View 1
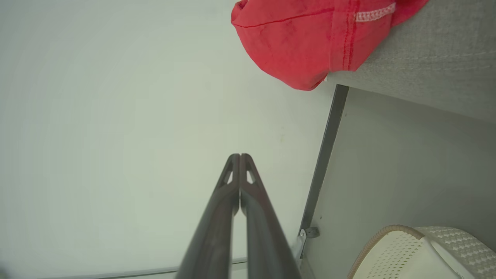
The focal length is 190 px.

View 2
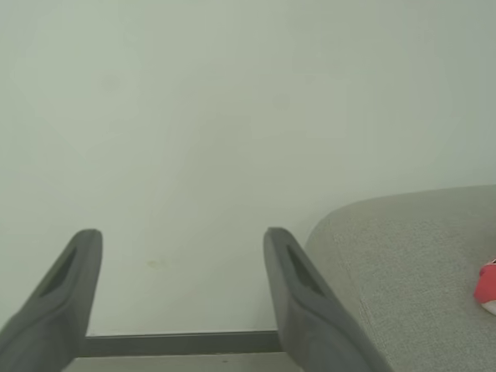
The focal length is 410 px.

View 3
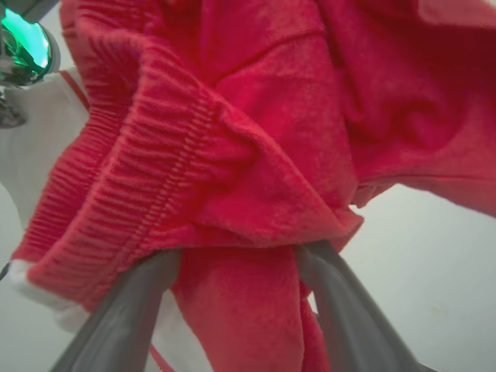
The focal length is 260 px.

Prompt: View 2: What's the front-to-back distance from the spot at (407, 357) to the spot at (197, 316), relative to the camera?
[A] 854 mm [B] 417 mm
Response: [B] 417 mm

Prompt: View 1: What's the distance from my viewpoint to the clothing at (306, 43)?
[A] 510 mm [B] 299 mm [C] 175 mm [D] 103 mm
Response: [C] 175 mm

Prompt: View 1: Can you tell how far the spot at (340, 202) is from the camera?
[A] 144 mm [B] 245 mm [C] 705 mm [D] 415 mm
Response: [C] 705 mm

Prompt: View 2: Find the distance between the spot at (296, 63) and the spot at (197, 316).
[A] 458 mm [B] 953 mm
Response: [A] 458 mm

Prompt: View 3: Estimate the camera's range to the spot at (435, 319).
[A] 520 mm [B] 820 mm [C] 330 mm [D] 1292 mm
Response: [A] 520 mm

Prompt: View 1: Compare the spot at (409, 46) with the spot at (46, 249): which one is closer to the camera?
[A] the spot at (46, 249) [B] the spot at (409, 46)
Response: [B] the spot at (409, 46)

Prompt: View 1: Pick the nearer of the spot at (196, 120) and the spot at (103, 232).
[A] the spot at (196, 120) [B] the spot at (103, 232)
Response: [A] the spot at (196, 120)

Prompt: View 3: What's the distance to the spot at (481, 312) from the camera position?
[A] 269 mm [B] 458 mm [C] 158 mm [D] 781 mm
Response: [B] 458 mm

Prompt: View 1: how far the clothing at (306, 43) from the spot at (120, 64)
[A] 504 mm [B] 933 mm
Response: [A] 504 mm

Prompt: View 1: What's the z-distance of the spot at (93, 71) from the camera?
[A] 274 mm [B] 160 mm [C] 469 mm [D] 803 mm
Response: [C] 469 mm

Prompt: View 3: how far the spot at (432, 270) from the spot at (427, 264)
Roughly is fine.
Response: 16 mm

